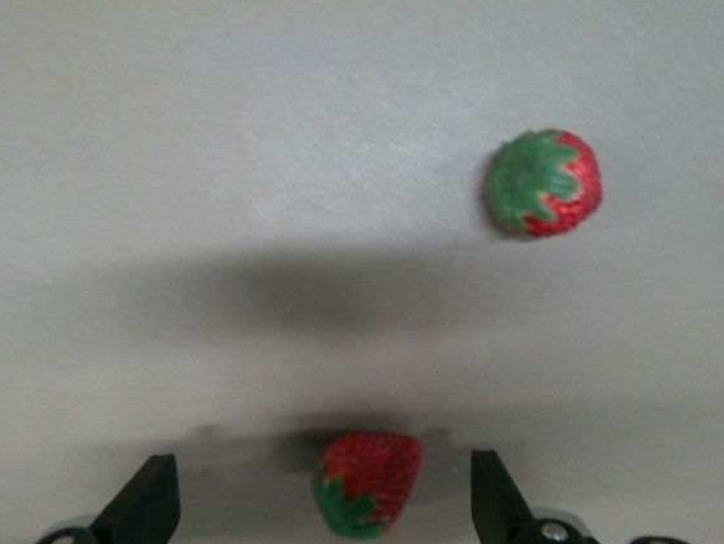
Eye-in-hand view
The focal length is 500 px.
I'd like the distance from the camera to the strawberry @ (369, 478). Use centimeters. 15 cm
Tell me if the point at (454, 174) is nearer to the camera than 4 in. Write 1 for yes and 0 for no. 0
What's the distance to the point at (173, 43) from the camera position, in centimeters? 16 cm
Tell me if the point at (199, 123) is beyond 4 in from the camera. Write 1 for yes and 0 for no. 1
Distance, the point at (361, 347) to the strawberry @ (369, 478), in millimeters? 41 mm
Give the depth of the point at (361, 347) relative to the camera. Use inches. 6 in
